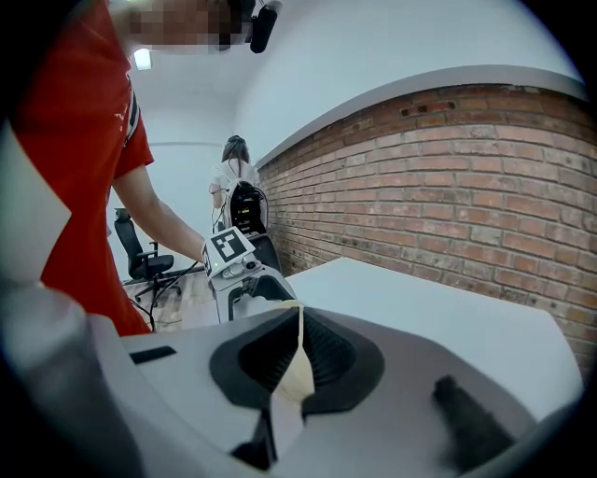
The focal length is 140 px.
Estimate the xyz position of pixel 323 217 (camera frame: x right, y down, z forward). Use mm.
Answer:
(138, -134, 876)

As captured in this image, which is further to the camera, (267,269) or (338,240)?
(338,240)

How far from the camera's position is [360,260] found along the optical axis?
2.277 feet

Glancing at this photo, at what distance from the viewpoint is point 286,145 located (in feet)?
3.105

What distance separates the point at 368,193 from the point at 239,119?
241.6 cm

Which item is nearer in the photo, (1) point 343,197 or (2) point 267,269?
(2) point 267,269

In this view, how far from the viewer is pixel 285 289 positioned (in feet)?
0.916

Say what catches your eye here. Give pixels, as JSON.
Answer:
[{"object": "brick wall", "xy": [448, 187]}]

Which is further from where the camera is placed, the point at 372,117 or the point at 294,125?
the point at 294,125

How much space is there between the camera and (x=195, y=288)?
161.4cm

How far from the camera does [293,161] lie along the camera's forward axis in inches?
41.09

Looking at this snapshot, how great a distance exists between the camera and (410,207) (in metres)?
0.468

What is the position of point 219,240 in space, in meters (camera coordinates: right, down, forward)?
(-0.148, 0.002, 0.236)

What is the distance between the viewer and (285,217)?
4.052ft

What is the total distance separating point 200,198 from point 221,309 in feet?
8.154

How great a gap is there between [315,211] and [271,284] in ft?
2.322

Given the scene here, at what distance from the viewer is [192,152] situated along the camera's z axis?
1758mm

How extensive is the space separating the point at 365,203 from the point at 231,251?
614mm
